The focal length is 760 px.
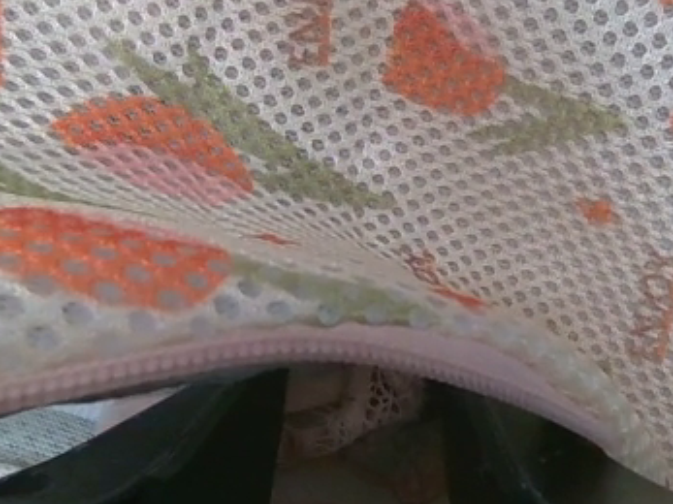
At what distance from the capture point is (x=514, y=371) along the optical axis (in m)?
0.102

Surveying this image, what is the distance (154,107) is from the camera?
0.123 meters

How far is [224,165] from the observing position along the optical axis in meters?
0.125

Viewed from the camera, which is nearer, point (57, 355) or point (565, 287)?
point (57, 355)

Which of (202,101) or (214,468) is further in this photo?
(202,101)

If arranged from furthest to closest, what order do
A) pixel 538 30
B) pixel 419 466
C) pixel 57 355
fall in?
pixel 419 466
pixel 538 30
pixel 57 355

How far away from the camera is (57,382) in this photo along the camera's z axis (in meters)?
0.081

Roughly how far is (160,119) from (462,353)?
0.062m

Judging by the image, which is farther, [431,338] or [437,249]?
[437,249]

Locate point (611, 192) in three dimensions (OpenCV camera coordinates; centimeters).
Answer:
(4.5, -1.0, 12.2)

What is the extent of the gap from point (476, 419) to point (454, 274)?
0.111 feet

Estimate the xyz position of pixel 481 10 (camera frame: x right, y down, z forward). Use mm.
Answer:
(23, -38, 118)

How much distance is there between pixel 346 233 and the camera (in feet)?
0.419

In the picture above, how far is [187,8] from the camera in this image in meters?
0.122

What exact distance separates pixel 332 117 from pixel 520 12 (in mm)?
34

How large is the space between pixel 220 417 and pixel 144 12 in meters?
0.064

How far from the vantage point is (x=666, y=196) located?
4.76 inches

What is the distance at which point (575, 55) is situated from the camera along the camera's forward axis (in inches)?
4.63

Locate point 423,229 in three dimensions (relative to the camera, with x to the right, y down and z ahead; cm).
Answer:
(1.5, -0.4, 12.8)

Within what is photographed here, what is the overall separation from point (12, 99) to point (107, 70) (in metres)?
0.015

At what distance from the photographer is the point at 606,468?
0.267 feet

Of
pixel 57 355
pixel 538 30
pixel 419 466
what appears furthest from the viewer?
pixel 419 466

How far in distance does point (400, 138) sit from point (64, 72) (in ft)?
0.177
